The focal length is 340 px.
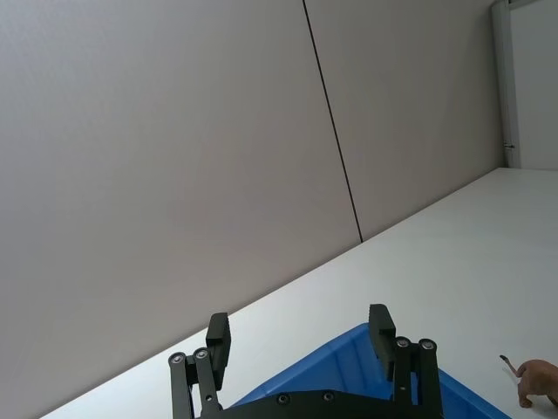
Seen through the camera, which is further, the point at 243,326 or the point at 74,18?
the point at 243,326

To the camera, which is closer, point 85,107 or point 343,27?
point 85,107

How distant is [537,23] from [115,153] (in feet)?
2.525

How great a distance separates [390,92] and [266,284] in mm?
418

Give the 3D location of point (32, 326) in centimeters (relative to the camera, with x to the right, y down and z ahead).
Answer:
(-31.9, 15.8, 43.8)

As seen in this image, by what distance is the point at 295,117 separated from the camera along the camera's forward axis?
0.567 metres

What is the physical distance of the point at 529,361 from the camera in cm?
28.3

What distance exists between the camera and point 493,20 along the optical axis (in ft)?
2.327

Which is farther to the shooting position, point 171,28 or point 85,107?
point 171,28

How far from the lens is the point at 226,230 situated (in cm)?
54.2

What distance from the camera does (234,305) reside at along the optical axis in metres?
0.567

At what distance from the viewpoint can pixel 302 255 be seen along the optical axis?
615 mm

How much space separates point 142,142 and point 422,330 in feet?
1.424

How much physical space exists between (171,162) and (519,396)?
0.468 m

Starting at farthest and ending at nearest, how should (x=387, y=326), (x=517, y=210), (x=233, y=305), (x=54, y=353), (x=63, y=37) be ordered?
(x=517, y=210), (x=233, y=305), (x=54, y=353), (x=63, y=37), (x=387, y=326)

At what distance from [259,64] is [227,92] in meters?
0.068

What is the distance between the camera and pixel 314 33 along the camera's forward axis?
1.832 ft

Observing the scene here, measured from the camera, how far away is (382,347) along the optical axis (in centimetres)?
15.6

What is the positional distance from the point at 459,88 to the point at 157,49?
1.959 feet

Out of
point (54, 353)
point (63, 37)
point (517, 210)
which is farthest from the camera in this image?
point (517, 210)

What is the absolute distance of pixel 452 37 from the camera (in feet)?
2.234

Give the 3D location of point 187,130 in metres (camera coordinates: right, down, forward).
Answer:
(-0.134, -0.106, 0.495)

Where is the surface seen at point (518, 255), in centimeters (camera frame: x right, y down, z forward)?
(34.1, 7.3, 48.8)
